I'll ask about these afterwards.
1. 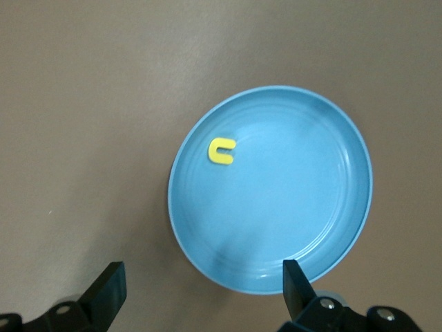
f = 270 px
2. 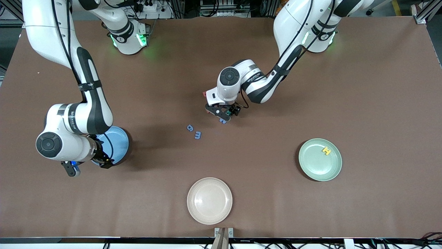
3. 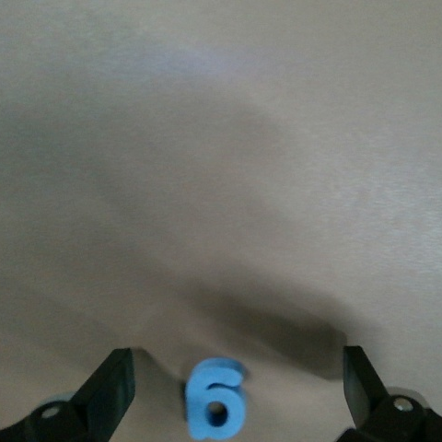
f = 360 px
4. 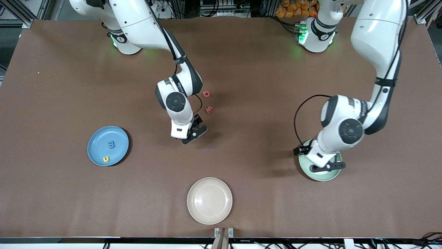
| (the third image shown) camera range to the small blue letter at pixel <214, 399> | 143 millimeters. |
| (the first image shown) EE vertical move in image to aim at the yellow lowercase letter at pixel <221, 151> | Up. |
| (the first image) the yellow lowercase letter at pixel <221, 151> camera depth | 253 millimeters. |
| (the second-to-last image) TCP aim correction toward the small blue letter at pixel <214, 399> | Left: 9 millimeters, down: 9 millimeters. |
